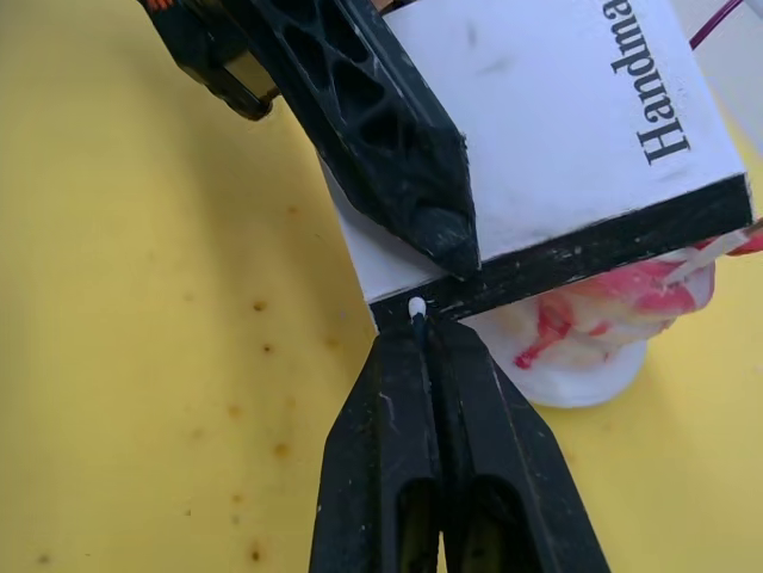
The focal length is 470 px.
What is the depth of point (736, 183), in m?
0.099
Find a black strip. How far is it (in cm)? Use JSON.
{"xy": [717, 209], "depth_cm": 10.0}
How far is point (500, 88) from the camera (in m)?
0.109
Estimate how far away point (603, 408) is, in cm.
21.5
